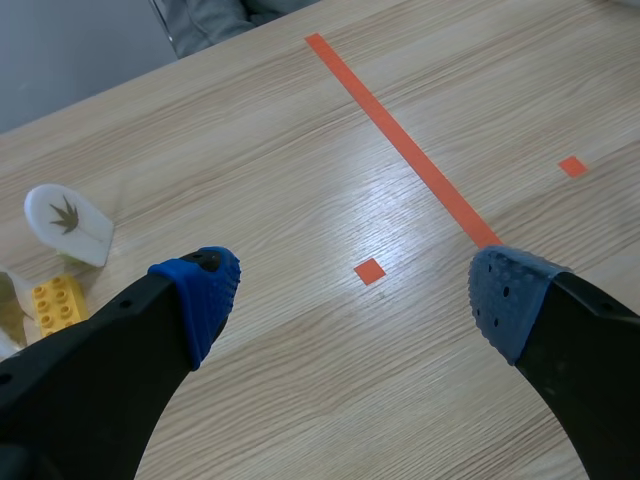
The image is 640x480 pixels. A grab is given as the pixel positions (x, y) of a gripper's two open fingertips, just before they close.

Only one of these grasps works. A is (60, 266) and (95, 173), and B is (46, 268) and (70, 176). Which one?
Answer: B

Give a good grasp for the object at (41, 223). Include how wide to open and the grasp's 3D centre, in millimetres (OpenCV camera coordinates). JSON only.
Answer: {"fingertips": [[34, 267], [79, 176]], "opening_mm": 86, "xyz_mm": [-213, -23, 312]}

